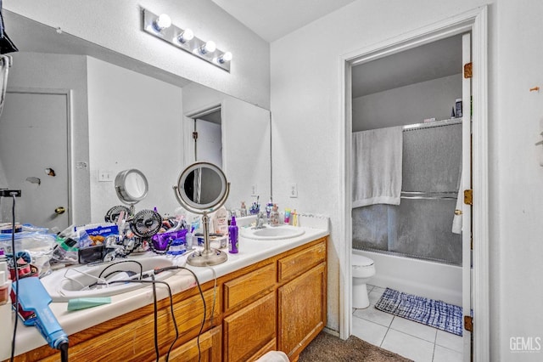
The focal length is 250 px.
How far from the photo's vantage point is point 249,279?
123 centimetres

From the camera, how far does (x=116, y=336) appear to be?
2.51 feet

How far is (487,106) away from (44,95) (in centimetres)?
220

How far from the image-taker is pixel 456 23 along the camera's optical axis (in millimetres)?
1434

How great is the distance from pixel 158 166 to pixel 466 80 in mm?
1893

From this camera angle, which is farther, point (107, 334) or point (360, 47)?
point (360, 47)

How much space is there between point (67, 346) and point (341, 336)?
1.85 metres

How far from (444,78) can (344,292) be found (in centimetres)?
265

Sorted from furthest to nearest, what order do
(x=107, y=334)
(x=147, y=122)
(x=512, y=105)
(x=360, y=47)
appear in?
(x=360, y=47), (x=147, y=122), (x=512, y=105), (x=107, y=334)

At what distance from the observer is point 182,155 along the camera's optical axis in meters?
1.62

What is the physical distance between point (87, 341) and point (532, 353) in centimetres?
147

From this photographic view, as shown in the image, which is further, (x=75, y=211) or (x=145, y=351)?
(x=75, y=211)

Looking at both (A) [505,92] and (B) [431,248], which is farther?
(B) [431,248]

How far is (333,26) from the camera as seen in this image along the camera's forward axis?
1.90 meters

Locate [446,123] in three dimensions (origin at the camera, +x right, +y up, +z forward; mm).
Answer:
(1855, 606, 2658)

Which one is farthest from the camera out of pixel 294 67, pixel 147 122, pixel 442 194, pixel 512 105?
pixel 442 194

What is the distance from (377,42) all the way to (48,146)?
197 centimetres

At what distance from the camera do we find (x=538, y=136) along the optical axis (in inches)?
33.4

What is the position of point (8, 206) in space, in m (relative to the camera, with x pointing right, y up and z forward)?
(-1.10, -0.10, 1.05)

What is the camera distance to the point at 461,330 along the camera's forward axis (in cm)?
194

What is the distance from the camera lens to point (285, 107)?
218cm

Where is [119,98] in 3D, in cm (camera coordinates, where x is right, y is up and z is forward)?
(-82, 44, 136)

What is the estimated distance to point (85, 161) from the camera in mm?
1227
